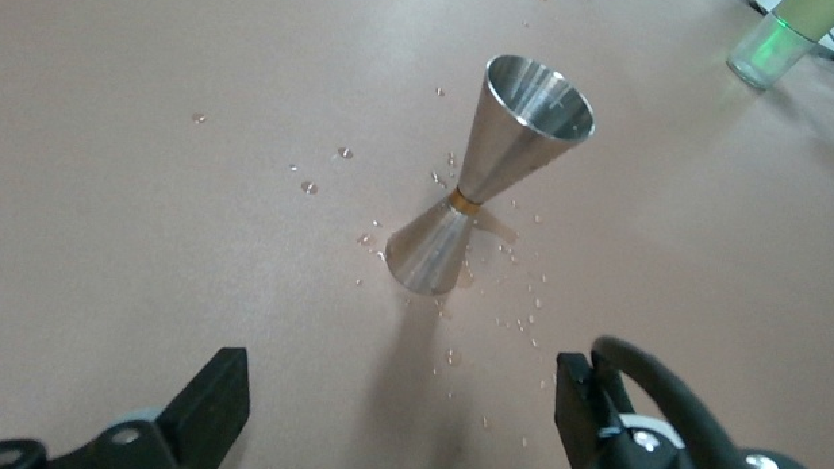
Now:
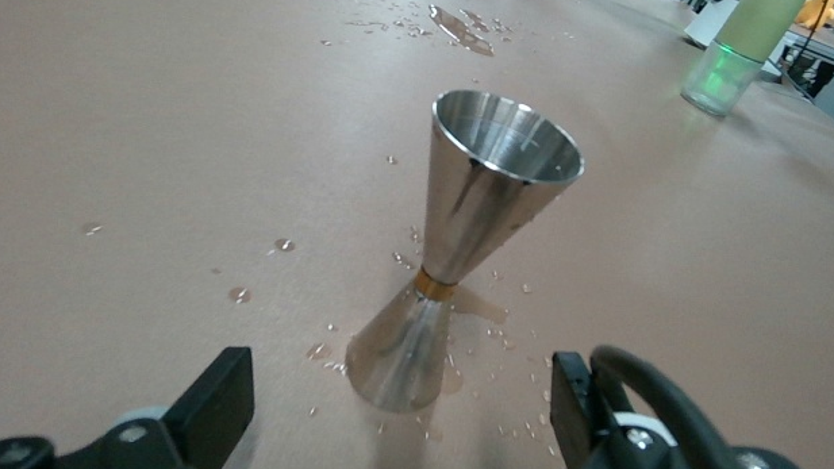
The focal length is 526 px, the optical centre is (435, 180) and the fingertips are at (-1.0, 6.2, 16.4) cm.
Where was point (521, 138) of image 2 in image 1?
[550, 99]
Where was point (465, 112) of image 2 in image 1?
[510, 72]
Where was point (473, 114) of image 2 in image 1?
[516, 74]
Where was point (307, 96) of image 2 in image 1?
[372, 23]
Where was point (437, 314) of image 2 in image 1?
[463, 224]
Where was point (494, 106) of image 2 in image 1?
[534, 70]
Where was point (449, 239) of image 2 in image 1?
[482, 169]
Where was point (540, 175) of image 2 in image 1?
[558, 132]
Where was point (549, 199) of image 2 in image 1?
[562, 151]
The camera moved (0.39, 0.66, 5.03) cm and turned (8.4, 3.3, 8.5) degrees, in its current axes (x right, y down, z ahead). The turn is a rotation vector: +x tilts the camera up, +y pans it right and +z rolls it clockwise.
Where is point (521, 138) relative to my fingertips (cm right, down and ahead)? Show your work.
In image 1: (550, 99)
Lens distortion: small
Corrected for the turn = (550, 99) rotated by (-8.4, -3.3, -8.5) degrees = (510, 163)
Disparity in y = 163 - 138 = 25 px
Pixels from centre = 163 - 180 = -17 px
Depth = (focal length * move down - pixels from centre * move ahead) / disparity = (526 * 0.66 - (-17) * 5.03) / 25 = (347.16 - (-85.51)) / 25 = 432.67 / 25 = 17.3 cm
Right of the camera = (x - centre x) * depth / focal length = (521 - 435) * 17.3 / 526 = 2.8 cm
Down from the camera = (y - centre y) * depth / focal length = (138 - 180) * 17.3 / 526 = -1.4 cm
Offset = (right, down, depth) - fingertips = (2.8, -1.4, 17.3) - (-1.0, 6.2, 16.4) = (3.8, -7.6, 0.9) cm
Would the fingertips close on that exact spot? no
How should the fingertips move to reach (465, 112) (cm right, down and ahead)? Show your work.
In image 1: (510, 72)
Lens distortion: small
Corrected for the turn = (510, 72) rotated by (-8.4, -3.3, -8.5) degrees = (467, 143)
Disparity in y = 143 - 112 = 31 px
Pixels from centre = 143 - 180 = -37 px
Depth = (focal length * move down - pixels from centre * move ahead) / disparity = (526 * 0.66 - (-37) * 5.03) / 31 = (347.16 - (-186.11)) / 31 = 533.27 / 31 = 17.2 cm
Right of the camera = (x - centre x) * depth / focal length = (465 - 435) * 17.2 / 526 = 1.0 cm
Down from the camera = (y - centre y) * depth / focal length = (112 - 180) * 17.2 / 526 = -2.2 cm
Offset = (right, down, depth) - fingertips = (1.0, -2.2, 17.2) - (-1.0, 6.2, 16.4) = (2.0, -8.4, 0.8) cm
Would the fingertips close on that exact spot? no
